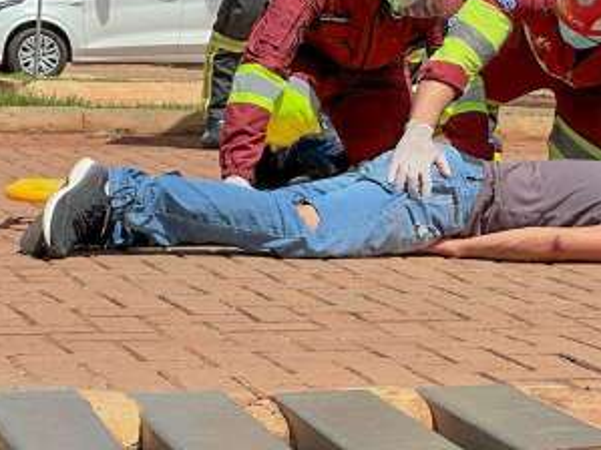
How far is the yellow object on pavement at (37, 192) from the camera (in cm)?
960.2
